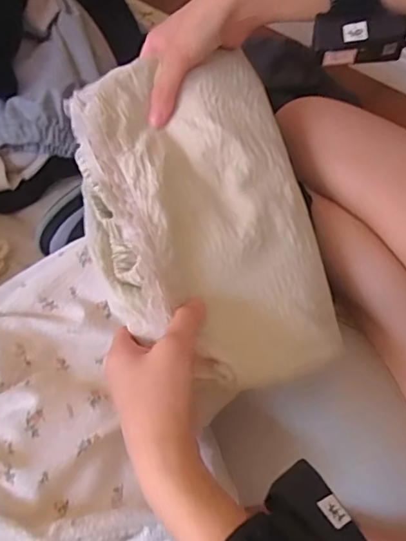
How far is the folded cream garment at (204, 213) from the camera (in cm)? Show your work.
Edge pixels: (138, 60), (253, 387)
Physical size: about 27.8 cm
Size in the image = sqrt((253 - 138)^2 + (387 - 60)^2) = 347 px
Focal length: about 500 px
Depth = focal length * physical size / size in the image = 500 * 27.8 / 347 = 40.1 cm
